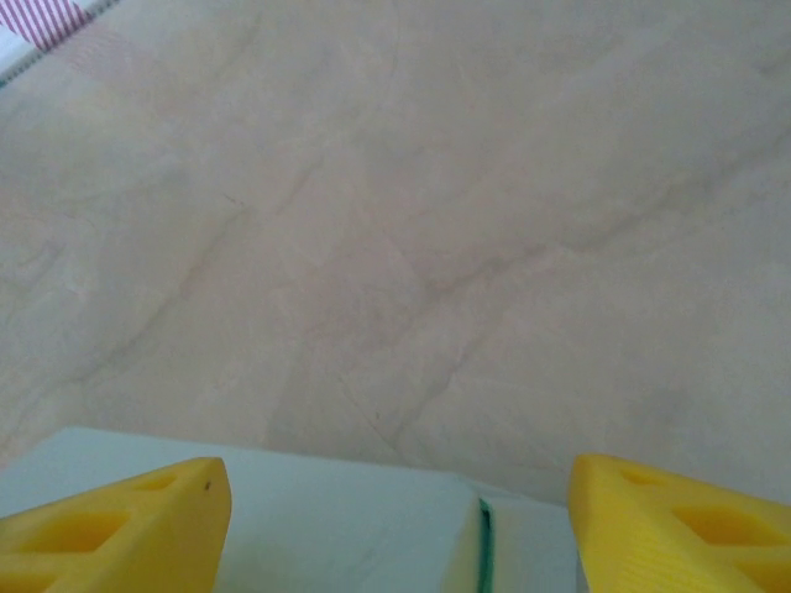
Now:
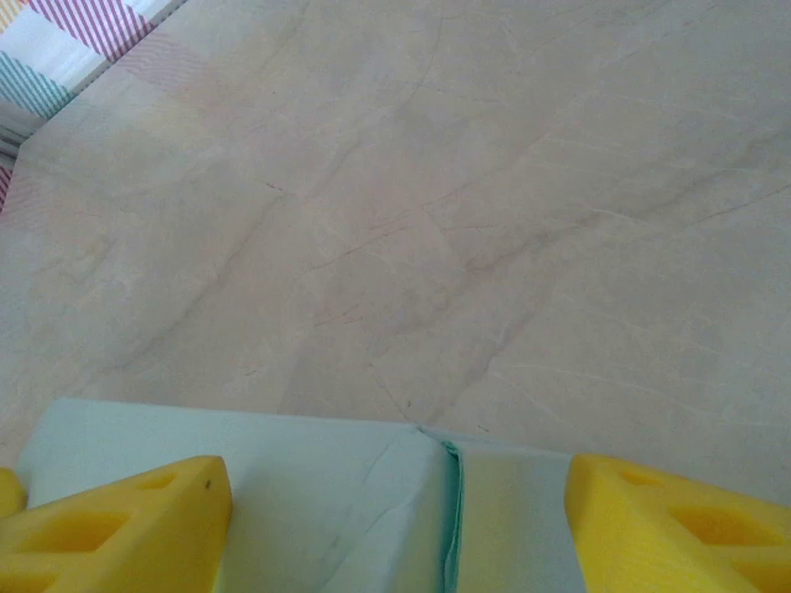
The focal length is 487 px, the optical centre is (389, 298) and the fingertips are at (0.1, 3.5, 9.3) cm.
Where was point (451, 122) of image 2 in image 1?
[409, 149]
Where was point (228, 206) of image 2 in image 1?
[187, 218]
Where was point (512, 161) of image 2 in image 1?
[466, 191]
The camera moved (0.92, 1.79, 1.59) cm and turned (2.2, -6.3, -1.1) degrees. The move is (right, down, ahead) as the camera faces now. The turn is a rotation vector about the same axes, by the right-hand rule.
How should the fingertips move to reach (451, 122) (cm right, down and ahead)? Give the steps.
In image 1: (409, 149)
Lens distortion: small
Without the rotation = (409, 149) rotated by (-2.2, 6.3, 1.1) degrees = (465, 169)
Disparity in y = 169 - 122 = 47 px
Pixels from centre = 169 - 298 = -129 px
Depth = (focal length * move down - pixels from centre * move ahead) / disparity = (487 * 1.79 - (-129) * 1.59) / 47 = (871.73 - (-205.11)) / 47 = 1076.84 / 47 = 22.9 cm
Right of the camera = (x - centre x) * depth / focal length = (451 - 389) * 22.9 / 487 = 2.9 cm
Down from the camera = (y - centre y) * depth / focal length = (122 - 298) * 22.9 / 487 = -8.3 cm
Offset = (right, down, depth) - fingertips = (2.9, -8.3, 22.9) - (0.1, 3.5, 9.3) = (2.8, -11.8, 13.6) cm
Is that point where the fingertips would close? no
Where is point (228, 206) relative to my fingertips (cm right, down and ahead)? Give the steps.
In image 1: (187, 218)
Lens distortion: small
Without the rotation = (187, 218) rotated by (-2.2, 6.3, 1.1) degrees = (249, 237)
Disparity in y = 237 - 206 = 31 px
Pixels from centre = 237 - 298 = -61 px
Depth = (focal length * move down - pixels from centre * move ahead) / disparity = (487 * 1.79 - (-61) * 1.59) / 31 = (871.73 - (-96.99)) / 31 = 968.72 / 31 = 31.2 cm
Right of the camera = (x - centre x) * depth / focal length = (228 - 389) * 31.2 / 487 = -10.3 cm
Down from the camera = (y - centre y) * depth / focal length = (206 - 298) * 31.2 / 487 = -5.9 cm
Offset = (right, down, depth) - fingertips = (-10.3, -5.9, 31.2) - (0.1, 3.5, 9.3) = (-10.4, -9.4, 21.9) cm
Is that point where the fingertips would close? no
